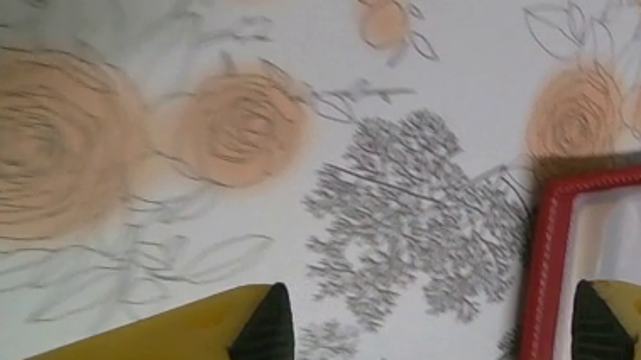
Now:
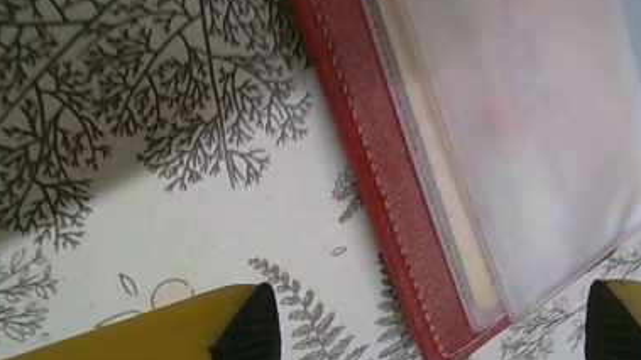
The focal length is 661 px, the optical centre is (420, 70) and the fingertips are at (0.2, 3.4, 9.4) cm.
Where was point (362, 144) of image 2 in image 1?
[534, 319]
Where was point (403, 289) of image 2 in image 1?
out of view
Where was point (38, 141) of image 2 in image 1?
[387, 262]
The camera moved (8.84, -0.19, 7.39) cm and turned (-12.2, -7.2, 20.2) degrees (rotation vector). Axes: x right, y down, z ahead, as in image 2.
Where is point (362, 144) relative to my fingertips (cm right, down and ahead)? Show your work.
In image 1: (534, 319)
Lens distortion: small
With the camera's turn undone = (534, 319) rotated by (12.2, 7.2, -20.2) degrees = (668, 109)
Disparity in x = 668 - 362 = 306 px
Pixels from centre = 668 - 420 = 248 px
Depth = (focal length × move right - pixels from centre × move ahead) / disparity = (661 × 8.84 - 248 × 7.39) / 306 = (5843.24 - 1832.72) / 306 = 4010.52 / 306 = 13.1 cm
Right of the camera = (x - centre x) × depth / focal length = (362 - 420) × 13.1 / 661 = -1.1 cm
Down from the camera = (y - centre y) × depth / focal length = (144 - 70) × 13.1 / 661 = 1.5 cm
Offset = (right, down, depth) - fingertips = (-1.1, 1.5, 13.1) - (0.2, 3.4, 9.4) = (-1.3, -1.9, 3.7) cm
If I closed now, would that point be between the fingertips? no
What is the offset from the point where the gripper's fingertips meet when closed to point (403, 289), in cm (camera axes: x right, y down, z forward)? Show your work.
In image 1: out of view, so can't triangulate
Depth ≈ 13.9 cm
Right of the camera = (x - centre x) × depth / focal length = (403 - 420) × 13.9 / 661 = -0.4 cm
Down from the camera = (y - centre y) × depth / focal length = (289 - 70) × 13.9 / 661 = 4.6 cm
Offset = (right, down, depth) - fingertips = (-0.4, 4.6, 13.9) - (0.2, 3.4, 9.4) = (-0.6, 1.2, 4.5) cm
If I closed now, would that point be between the fingertips? no
